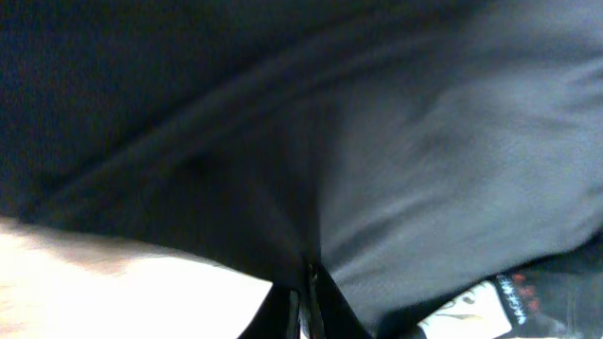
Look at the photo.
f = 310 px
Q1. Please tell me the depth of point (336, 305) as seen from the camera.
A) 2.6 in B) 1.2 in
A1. A

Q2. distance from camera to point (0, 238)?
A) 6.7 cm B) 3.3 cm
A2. A

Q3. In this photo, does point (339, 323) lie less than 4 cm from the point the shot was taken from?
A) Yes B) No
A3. B

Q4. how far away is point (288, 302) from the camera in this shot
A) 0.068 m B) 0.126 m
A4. A

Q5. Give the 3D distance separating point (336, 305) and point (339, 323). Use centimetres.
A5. 0.7 cm

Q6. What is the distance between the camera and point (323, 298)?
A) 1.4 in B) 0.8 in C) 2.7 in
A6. C

